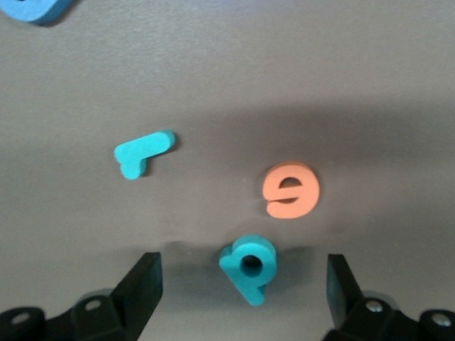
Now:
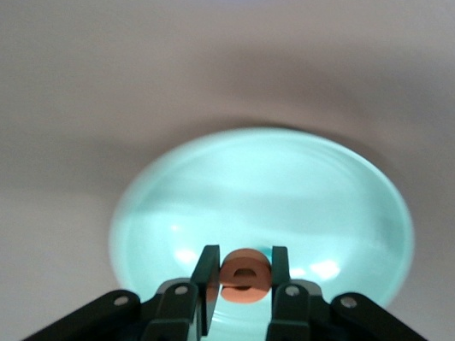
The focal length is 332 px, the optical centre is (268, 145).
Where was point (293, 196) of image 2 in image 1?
out of view
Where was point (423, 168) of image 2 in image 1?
out of view
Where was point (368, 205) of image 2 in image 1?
out of view
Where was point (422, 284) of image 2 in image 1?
out of view
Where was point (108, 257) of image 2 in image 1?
out of view
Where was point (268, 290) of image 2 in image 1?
on the gripper
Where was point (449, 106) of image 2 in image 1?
out of view
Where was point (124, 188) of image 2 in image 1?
out of view
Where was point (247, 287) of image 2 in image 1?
moved
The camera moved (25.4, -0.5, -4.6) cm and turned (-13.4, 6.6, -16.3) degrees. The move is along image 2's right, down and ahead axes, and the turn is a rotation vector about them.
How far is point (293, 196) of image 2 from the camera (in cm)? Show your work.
Same point in image 1: out of view, so can't triangulate
Depth by eye ≈ 22.5 cm
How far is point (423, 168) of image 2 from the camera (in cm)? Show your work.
Same point in image 1: out of view, so can't triangulate
Depth by eye ≈ 22.6 cm
